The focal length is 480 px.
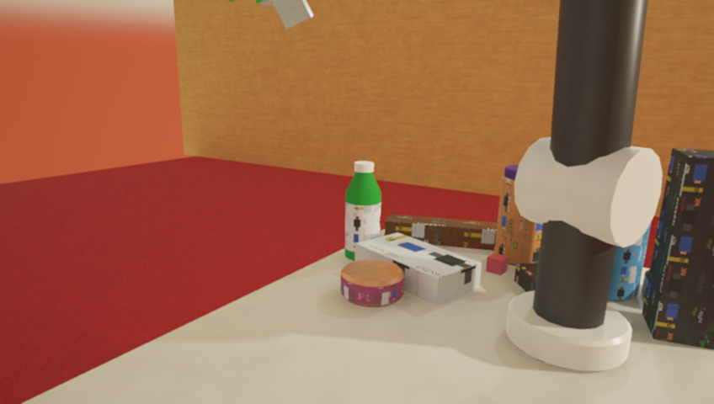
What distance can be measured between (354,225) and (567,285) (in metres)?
0.345

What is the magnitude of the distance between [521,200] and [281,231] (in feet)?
8.277

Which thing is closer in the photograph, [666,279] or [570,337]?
[570,337]

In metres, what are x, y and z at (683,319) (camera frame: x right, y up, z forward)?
(0.362, -0.130, 0.529)

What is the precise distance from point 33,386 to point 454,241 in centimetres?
137.7

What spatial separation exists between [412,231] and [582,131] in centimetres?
43.1

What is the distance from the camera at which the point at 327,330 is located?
55.0 cm

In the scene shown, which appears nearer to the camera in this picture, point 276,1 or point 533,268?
point 276,1

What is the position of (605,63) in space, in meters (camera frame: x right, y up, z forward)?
(0.221, 0.123, 0.423)

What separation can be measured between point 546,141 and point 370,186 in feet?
0.975

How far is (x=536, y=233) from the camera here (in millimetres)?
735

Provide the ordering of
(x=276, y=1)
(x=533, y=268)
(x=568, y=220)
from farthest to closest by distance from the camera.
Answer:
(x=533, y=268), (x=568, y=220), (x=276, y=1)

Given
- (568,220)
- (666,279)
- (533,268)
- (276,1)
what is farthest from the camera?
(533,268)

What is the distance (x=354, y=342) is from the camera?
20.65 inches

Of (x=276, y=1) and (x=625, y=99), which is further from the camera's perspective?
(x=625, y=99)

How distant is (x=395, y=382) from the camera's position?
0.457m

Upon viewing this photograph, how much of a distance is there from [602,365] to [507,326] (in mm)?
102

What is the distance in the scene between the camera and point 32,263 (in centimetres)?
235.4

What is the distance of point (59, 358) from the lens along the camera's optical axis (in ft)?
5.160

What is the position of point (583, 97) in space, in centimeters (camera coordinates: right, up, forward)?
(20.9, 9.6, 43.8)

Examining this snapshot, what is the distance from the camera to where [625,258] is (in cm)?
61.6

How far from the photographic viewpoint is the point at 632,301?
0.639 m

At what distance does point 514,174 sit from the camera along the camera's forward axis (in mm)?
726
